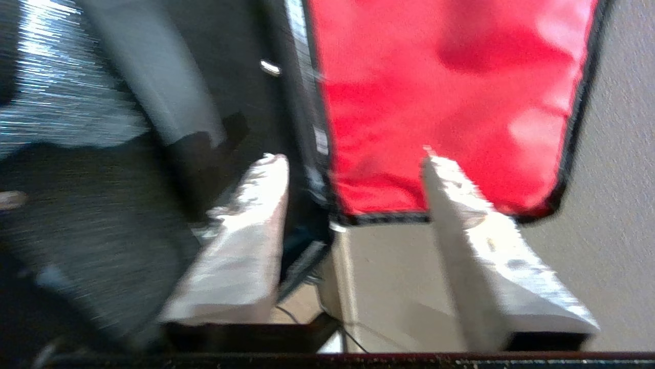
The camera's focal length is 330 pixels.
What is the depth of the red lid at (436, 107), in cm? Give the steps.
Actual size ≈ 18.1 cm
Endpoints: (326, 107), (572, 107)
Size in pixels = 572 - 326 = 246 px
Depth = focal length * actual size / size in pixels = 330 * 18.1 / 246 = 24.3 cm
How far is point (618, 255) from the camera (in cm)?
27.4
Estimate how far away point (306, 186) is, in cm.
30.4
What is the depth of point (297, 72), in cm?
25.6
